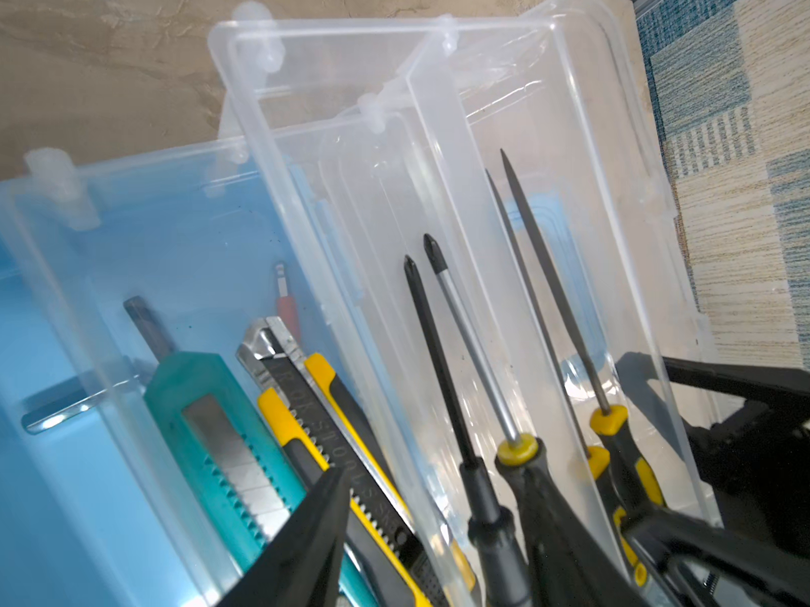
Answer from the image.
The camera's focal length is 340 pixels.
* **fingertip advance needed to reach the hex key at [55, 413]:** 6.4 centimetres
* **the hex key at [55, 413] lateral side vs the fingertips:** left
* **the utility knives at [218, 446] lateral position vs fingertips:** left by 7.4 centimetres
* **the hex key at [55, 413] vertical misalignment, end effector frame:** down by 3.5 centimetres
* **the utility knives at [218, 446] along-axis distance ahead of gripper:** 2.3 centimetres
